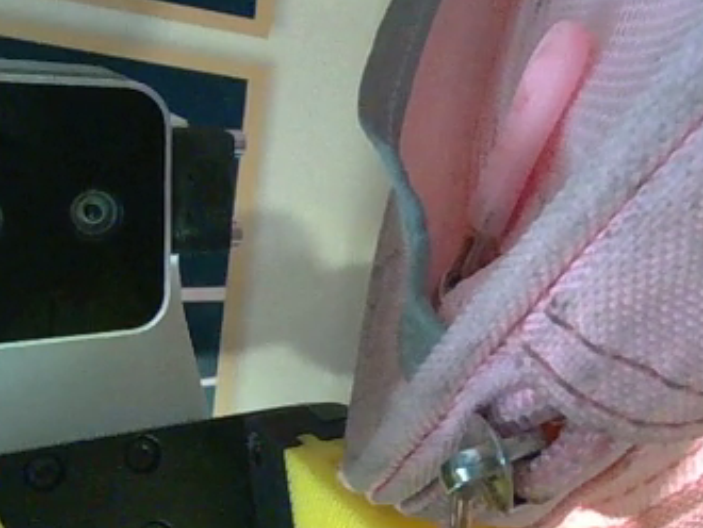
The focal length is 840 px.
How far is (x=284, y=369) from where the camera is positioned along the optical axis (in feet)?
2.247

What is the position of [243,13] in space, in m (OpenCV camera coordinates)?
(-0.076, -0.179, 0.643)

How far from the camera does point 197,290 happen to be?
663 millimetres

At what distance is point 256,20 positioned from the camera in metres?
0.646

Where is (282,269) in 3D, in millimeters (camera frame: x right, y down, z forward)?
(-53, 6, 674)

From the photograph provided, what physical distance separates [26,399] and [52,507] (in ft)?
0.068

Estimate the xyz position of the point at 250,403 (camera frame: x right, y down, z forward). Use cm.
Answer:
(-8.1, 11.4, 68.4)

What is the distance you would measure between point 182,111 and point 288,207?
0.103 m

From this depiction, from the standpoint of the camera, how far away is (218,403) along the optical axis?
2.226 feet

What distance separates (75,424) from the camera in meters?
0.158

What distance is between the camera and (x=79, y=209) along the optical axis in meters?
0.147

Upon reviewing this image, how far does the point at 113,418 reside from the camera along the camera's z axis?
161 mm

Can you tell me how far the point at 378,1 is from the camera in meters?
0.656

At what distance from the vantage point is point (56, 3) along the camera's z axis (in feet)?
2.031

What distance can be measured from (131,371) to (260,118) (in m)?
0.513

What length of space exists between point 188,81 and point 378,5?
0.499 feet
